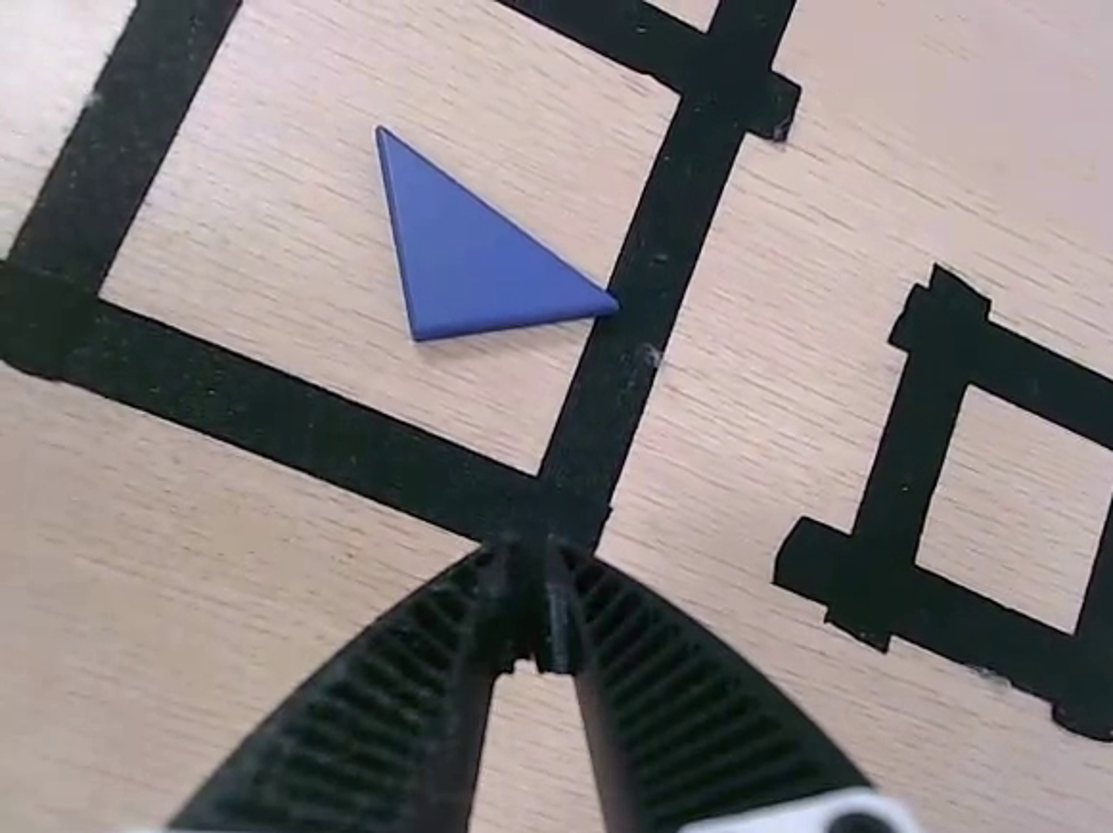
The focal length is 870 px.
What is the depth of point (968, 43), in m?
0.239
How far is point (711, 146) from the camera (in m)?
0.218
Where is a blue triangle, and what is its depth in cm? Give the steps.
Pixel: (466, 251)
Endpoints: (411, 334), (501, 213)
Span in pixels = sqrt((501 - 411)**2 + (334 - 213)**2) = 151 px
True span ~ 3.4 cm
Distance from the camera = focal length * true span / span in pixels = 870 * 3.4 / 151 = 19.6 cm
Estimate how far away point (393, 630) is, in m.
0.111
